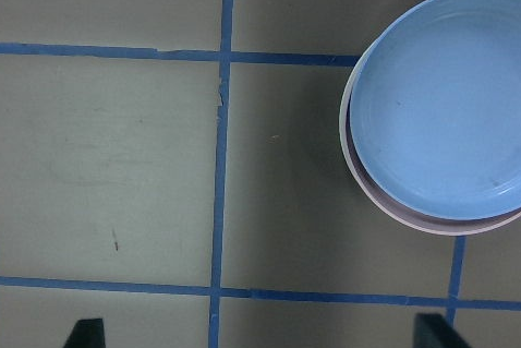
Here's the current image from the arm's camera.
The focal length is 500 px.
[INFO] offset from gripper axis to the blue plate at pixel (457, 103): 21 centimetres to the right, 6 centimetres up
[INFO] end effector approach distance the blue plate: 32 centimetres
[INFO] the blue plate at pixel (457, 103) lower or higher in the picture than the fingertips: higher
